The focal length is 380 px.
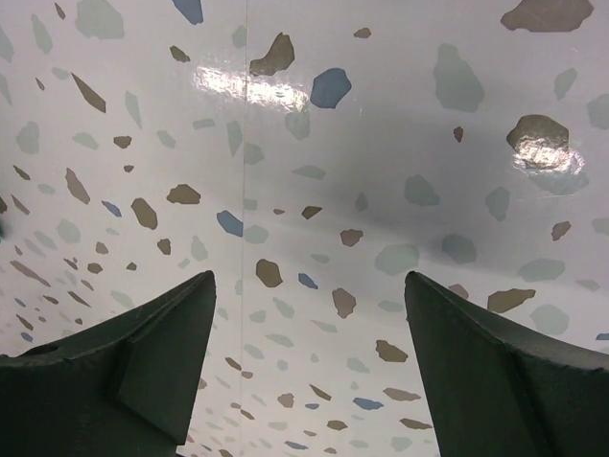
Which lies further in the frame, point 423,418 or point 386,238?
point 423,418

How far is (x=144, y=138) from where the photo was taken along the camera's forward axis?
0.168m

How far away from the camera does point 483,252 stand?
14.8cm

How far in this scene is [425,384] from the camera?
12.1cm

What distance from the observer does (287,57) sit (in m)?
0.129

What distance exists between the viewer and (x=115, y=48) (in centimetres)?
14.6

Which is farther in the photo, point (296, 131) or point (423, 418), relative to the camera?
point (423, 418)

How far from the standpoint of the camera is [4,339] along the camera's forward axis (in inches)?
14.09

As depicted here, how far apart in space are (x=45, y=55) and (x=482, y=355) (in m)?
0.193

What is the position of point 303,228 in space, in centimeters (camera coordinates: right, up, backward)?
(0.0, 0.0, -16.9)

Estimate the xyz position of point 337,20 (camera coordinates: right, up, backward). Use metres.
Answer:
(0.010, 0.065, -0.117)

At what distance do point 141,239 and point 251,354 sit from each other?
100 millimetres

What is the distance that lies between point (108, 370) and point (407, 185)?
112mm

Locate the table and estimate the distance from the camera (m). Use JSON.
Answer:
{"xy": [382, 142], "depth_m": 0.135}

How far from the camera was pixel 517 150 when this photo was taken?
12.3 centimetres

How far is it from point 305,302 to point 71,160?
0.138m

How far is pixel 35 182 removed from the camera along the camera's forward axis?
0.684ft
